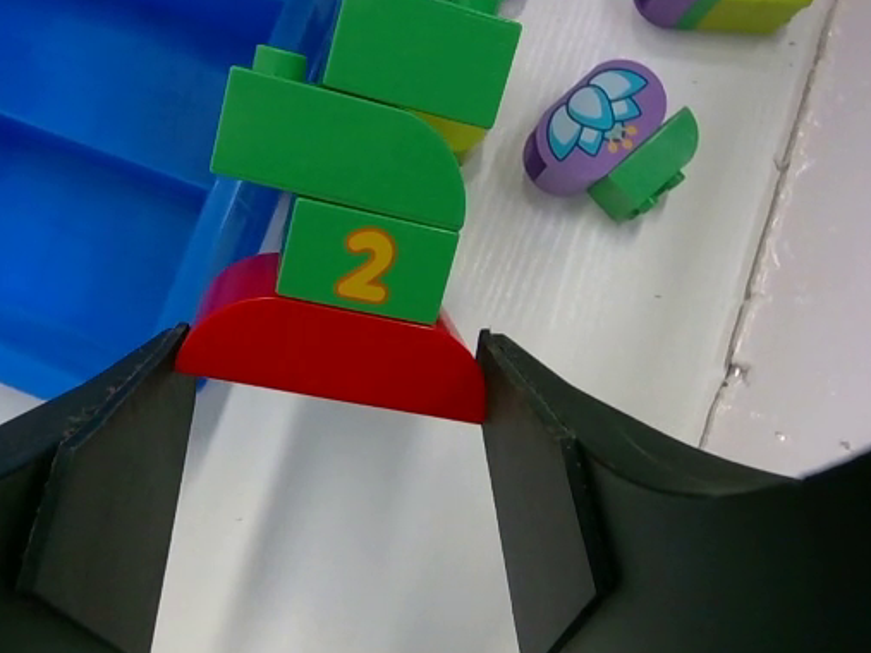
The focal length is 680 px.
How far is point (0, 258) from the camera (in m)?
0.32
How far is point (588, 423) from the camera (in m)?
0.09
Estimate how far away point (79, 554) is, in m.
0.09
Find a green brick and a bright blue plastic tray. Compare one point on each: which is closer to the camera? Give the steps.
Green brick: pixel (392, 275), depth ≈ 12.7 cm
Bright blue plastic tray: pixel (35, 18), depth ≈ 33.4 cm
Comparison: 12.7 < 33.4
Answer: green brick
